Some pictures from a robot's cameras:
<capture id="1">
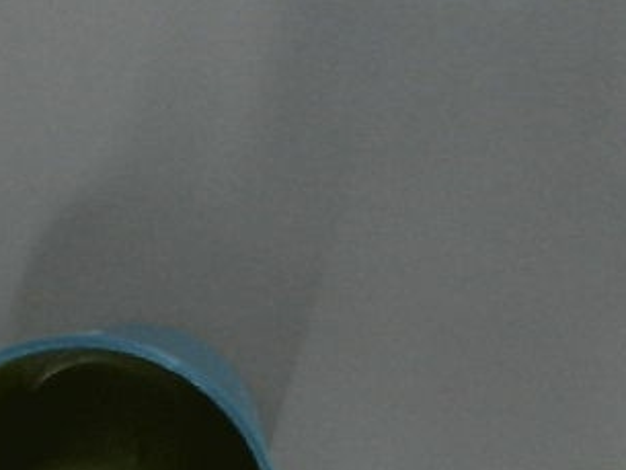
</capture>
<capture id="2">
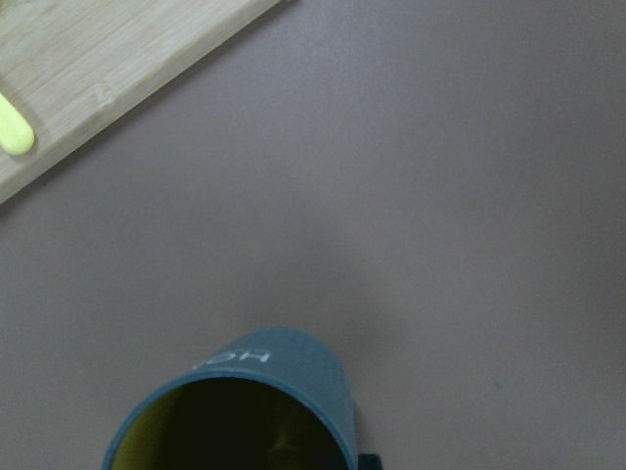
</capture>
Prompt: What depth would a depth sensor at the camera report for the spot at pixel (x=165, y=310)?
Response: Approximately 28.4 centimetres.

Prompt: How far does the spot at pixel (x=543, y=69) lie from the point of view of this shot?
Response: Approximately 26.7 centimetres.

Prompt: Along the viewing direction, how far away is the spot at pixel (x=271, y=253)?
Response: Approximately 27.8 centimetres.

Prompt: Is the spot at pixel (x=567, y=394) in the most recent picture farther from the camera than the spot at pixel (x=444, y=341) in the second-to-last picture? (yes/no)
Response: No.

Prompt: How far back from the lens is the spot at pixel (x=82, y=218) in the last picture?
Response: Approximately 29.9 centimetres.

